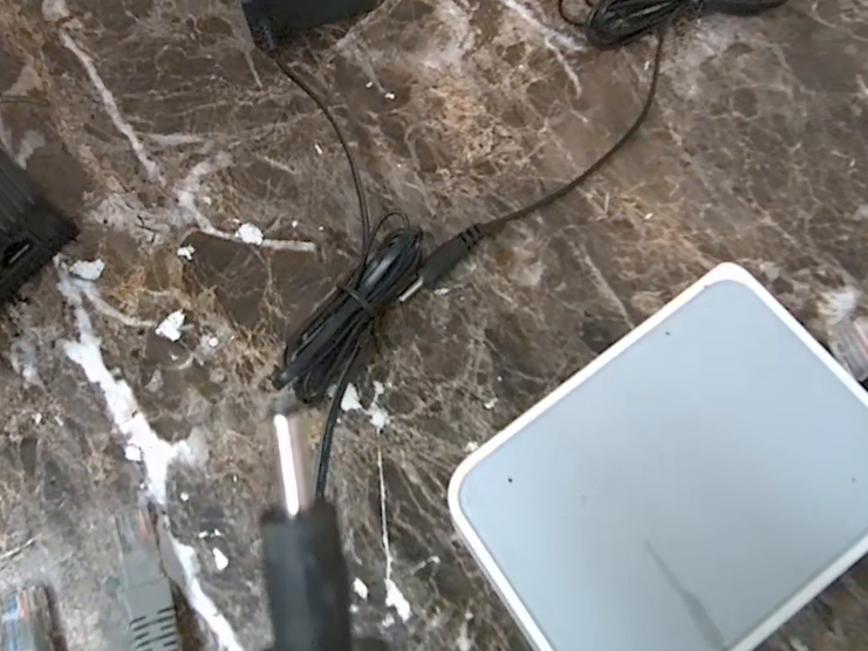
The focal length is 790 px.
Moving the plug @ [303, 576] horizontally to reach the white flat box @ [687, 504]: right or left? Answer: Right
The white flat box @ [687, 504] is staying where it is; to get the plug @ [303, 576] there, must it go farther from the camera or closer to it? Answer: Farther
